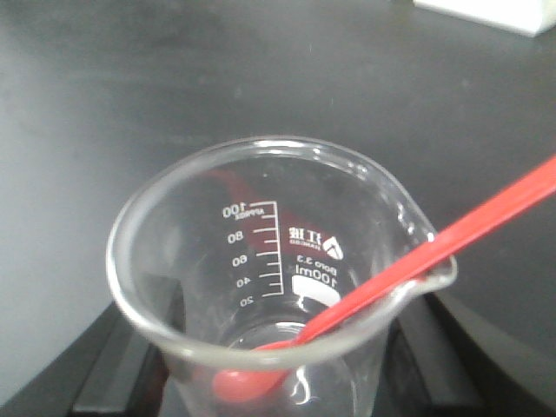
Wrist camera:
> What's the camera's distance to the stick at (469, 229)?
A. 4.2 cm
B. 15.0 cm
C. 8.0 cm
C
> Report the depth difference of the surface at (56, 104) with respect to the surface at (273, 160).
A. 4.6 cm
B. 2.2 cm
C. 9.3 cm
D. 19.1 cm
D
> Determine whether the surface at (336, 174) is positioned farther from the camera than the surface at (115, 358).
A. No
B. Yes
B
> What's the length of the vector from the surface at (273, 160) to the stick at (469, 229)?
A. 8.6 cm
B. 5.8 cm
B
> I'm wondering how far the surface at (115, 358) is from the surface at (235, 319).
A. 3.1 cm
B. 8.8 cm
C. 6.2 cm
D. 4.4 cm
C
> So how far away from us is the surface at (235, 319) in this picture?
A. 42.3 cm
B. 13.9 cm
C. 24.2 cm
B
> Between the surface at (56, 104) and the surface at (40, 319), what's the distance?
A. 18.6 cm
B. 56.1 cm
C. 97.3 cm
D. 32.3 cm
A
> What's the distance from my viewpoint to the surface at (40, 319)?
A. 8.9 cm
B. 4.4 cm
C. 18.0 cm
C
